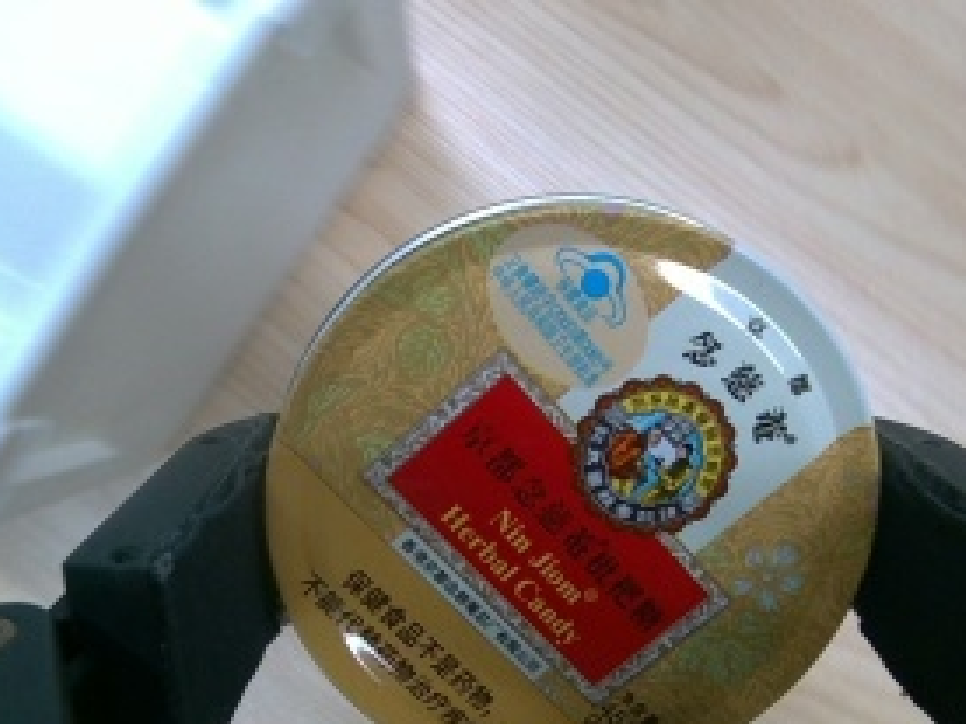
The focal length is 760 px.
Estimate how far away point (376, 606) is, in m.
0.08
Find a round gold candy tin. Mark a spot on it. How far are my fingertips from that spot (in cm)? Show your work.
Where the fingertips would meet: at (559, 463), depth ≈ 11.2 cm
Round gold candy tin: at (575, 456), depth ≈ 7.8 cm
Forward = object depth − fingertip depth = 7.8 − 11.2 = -3.4 cm
Right of the fingertips ≈ -0.1 cm
Down from the fingertips ≈ -0.3 cm
Total distance = √(forward² + right² + down²) = √((-3.4)² + (-0.1)² + (-0.3)²) = 3.4 cm
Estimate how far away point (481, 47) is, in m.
0.23
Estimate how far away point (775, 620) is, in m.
0.08
